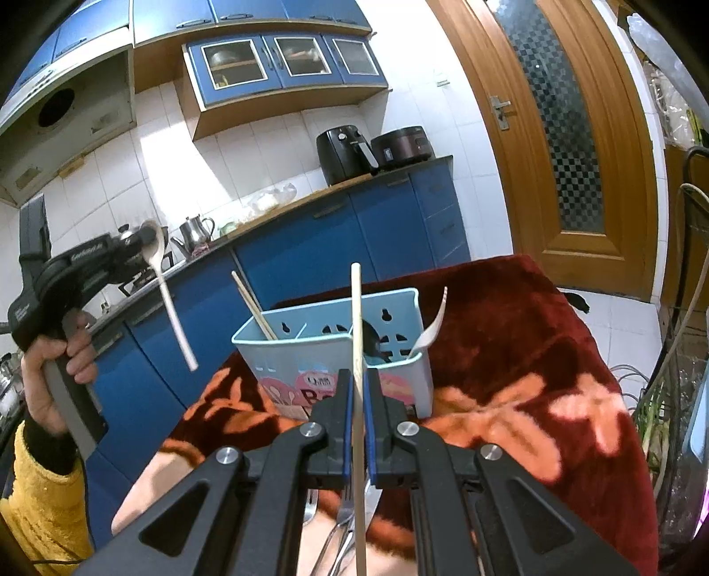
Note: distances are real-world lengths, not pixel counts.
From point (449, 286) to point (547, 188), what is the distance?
3.525 ft

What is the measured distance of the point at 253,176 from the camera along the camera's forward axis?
1.154m

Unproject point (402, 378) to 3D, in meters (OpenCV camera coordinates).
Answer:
(0.040, 0.060, 0.222)

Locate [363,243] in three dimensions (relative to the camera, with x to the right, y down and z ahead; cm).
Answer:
(3.1, -24.3, 101.3)

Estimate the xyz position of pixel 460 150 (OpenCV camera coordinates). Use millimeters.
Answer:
(566, -848, 1213)

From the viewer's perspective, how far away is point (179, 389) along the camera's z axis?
2.136 feet

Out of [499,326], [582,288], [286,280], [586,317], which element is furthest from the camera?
[582,288]

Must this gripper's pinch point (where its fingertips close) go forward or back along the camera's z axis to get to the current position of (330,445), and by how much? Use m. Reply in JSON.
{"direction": "back", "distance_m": 0.056}

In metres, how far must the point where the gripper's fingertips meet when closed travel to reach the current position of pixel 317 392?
0.136

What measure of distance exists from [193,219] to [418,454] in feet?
3.874

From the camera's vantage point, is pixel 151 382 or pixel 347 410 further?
pixel 151 382

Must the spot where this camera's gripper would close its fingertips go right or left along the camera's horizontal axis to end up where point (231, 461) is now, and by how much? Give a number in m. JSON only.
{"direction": "left", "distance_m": 0.035}

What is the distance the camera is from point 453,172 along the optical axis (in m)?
1.321

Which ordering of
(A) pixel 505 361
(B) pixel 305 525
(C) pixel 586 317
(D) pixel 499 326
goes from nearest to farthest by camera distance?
1. (B) pixel 305 525
2. (A) pixel 505 361
3. (D) pixel 499 326
4. (C) pixel 586 317

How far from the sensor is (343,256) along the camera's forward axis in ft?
3.156

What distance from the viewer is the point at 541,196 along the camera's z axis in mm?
1018

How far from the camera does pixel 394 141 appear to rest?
1.190 m

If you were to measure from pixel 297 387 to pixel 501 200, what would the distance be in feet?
4.671

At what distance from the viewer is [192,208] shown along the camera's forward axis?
39.50 inches

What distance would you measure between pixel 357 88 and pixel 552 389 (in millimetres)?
1566

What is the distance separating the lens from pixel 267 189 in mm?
1214

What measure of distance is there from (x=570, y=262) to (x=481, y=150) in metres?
0.734

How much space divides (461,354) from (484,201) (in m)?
1.328

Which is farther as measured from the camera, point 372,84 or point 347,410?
point 372,84

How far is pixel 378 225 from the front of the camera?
104.5 centimetres

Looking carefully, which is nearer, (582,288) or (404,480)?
(404,480)

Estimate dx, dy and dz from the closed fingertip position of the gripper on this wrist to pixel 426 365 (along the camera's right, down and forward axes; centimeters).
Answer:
(6.3, 1.6, 10.6)
